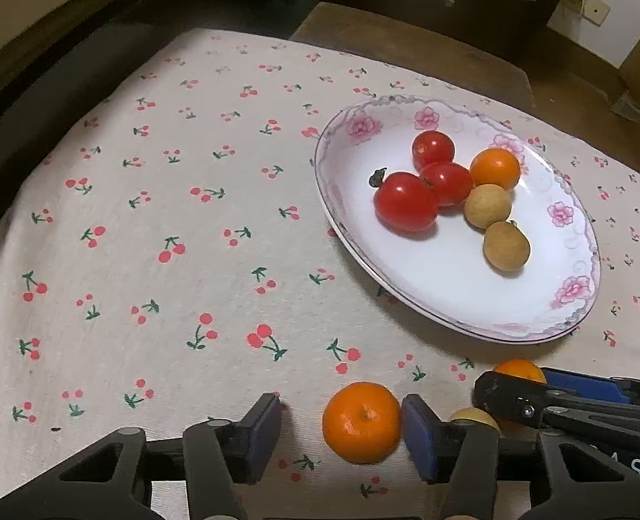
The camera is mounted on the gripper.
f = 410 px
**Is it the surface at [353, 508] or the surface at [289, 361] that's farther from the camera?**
The surface at [289, 361]

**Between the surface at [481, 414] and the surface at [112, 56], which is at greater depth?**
The surface at [112, 56]

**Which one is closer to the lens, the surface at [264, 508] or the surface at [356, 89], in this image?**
The surface at [264, 508]

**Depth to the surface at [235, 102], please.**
28.1 centimeters

